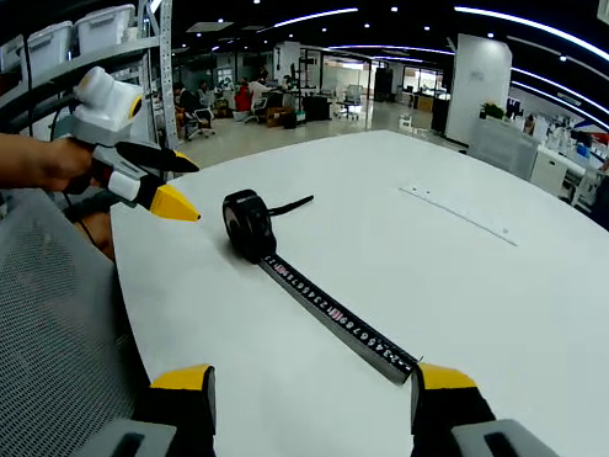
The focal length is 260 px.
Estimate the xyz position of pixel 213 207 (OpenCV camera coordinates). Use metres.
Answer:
(-0.180, -0.043, 0.492)

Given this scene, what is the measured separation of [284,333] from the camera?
255 mm

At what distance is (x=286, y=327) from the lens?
26.3cm

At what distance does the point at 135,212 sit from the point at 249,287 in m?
0.37

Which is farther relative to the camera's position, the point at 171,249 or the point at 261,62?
the point at 261,62

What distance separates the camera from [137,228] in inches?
17.19

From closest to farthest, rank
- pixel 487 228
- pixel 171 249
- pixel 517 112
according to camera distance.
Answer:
pixel 171 249
pixel 487 228
pixel 517 112

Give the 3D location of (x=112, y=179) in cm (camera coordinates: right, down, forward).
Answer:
(-17.9, -4.9, 19.1)

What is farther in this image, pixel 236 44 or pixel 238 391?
pixel 236 44

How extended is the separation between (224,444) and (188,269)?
24.2 cm

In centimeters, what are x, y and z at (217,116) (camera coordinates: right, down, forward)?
(-204.6, -263.0, 545.4)

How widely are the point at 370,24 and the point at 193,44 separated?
4.21 meters

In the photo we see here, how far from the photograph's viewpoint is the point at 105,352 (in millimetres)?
207

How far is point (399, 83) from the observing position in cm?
538.0

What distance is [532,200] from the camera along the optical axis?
578 millimetres

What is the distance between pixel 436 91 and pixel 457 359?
636.7 cm

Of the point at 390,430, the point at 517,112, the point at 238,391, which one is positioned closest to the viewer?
the point at 390,430

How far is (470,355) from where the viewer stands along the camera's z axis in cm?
21.5

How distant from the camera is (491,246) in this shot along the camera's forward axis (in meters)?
0.38

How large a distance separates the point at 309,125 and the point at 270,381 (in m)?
4.98

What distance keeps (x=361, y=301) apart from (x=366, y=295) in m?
0.01

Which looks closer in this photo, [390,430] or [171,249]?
[390,430]

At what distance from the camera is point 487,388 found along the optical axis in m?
0.18
